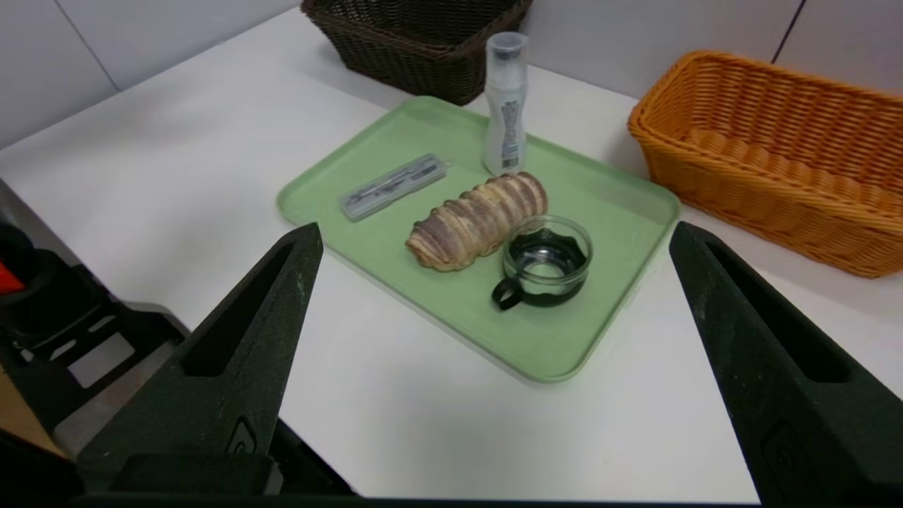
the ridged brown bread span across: 2.5 inches.
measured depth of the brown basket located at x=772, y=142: 20.2 inches.
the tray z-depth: 15.5 inches.
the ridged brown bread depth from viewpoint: 16.6 inches.
